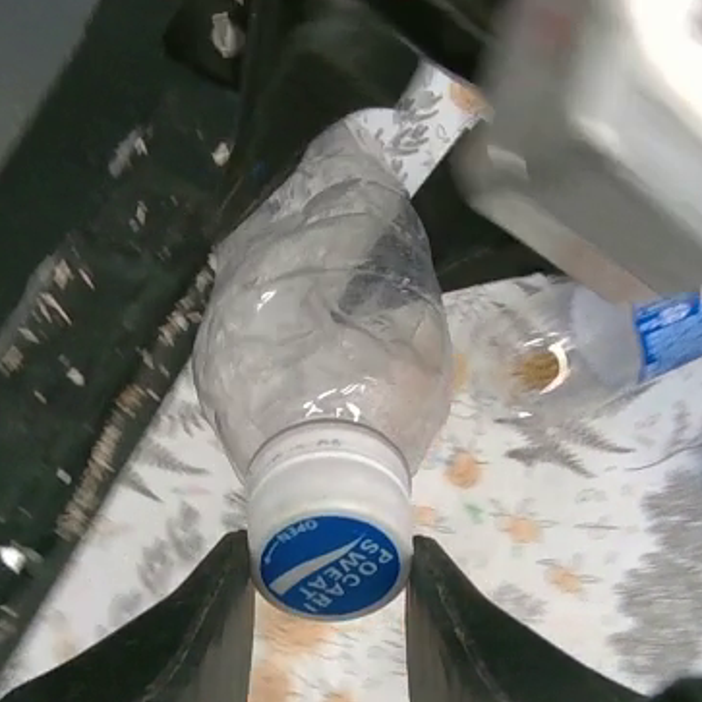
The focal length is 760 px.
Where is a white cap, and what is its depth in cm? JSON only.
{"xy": [327, 480], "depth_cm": 13.1}
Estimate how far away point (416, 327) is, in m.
0.169
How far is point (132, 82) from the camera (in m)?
0.428
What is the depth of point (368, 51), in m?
0.136
